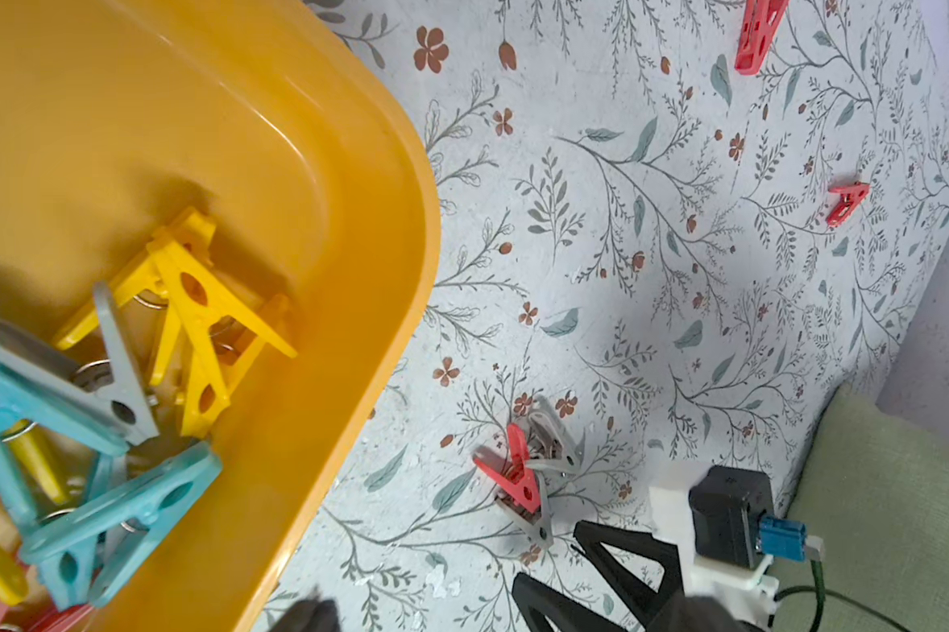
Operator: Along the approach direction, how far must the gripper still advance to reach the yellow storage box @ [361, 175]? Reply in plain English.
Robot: Moving straight along its axis, the tool tip reaches the level of the yellow storage box @ [361, 175] after 12.6 cm.
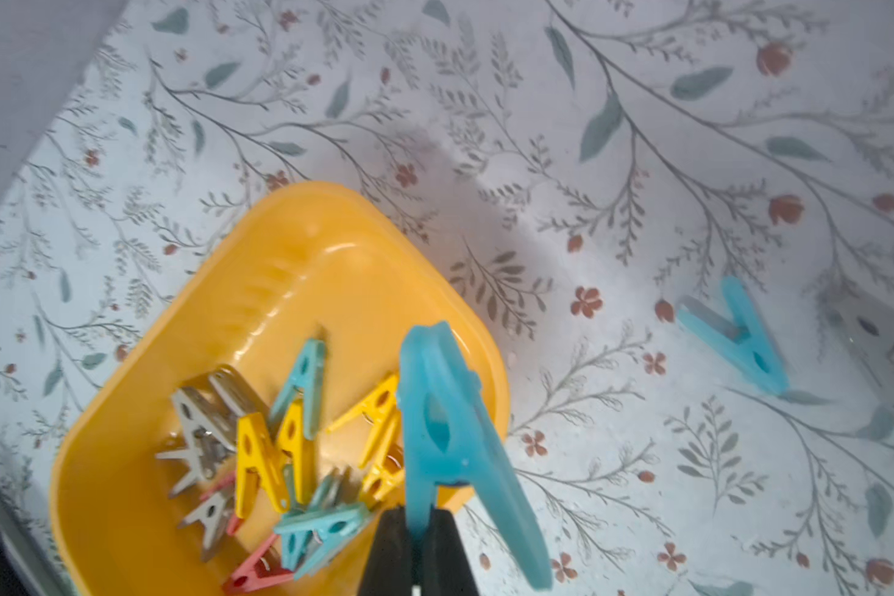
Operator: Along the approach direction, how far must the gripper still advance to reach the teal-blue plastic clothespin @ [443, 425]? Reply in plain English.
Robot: Moving straight along its axis, the tool tip reaches the level of the teal-blue plastic clothespin @ [443, 425] after 0.6 cm.
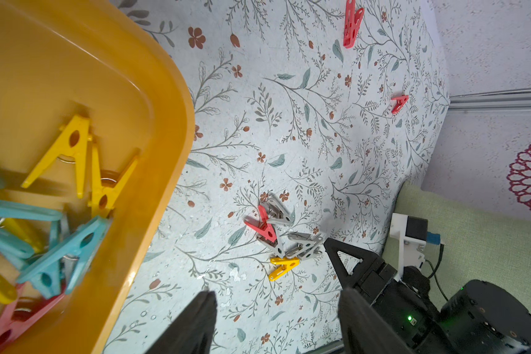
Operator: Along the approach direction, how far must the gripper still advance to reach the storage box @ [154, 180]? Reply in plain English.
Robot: Moving straight along its axis, the tool tip reaches the level of the storage box @ [154, 180] after 7.8 cm.
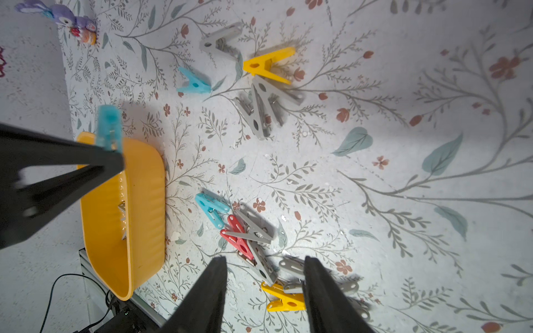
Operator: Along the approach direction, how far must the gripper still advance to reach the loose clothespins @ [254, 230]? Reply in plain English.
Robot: Moving straight along its axis, the tool tip reaches the level of the loose clothespins @ [254, 230] after 9.9 cm.
